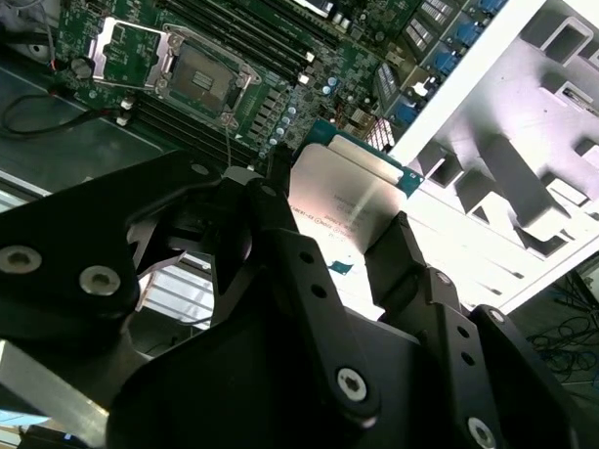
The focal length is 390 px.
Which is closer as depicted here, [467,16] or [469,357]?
[469,357]

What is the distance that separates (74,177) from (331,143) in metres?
0.280

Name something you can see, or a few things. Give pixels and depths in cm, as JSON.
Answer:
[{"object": "cpu", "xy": [341, 203], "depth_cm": 15.0}]

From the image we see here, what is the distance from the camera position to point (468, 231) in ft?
1.638

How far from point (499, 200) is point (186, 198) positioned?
400 millimetres

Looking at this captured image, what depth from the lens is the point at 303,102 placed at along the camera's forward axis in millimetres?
390

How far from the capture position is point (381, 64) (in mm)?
355

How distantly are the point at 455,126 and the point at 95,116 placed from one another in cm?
37.3

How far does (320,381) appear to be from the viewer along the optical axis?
0.063 meters

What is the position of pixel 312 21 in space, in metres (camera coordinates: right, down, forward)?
(0.011, -0.182, 0.346)

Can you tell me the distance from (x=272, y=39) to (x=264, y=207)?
30.2cm

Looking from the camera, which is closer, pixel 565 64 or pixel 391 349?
pixel 391 349

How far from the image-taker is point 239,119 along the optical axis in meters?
0.406

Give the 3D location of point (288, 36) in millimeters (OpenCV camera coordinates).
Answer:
(-10, -172, 354)

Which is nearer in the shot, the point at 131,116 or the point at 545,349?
the point at 131,116

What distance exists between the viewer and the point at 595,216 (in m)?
0.471

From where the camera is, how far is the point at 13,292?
0.187ft

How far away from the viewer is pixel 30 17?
0.379 metres
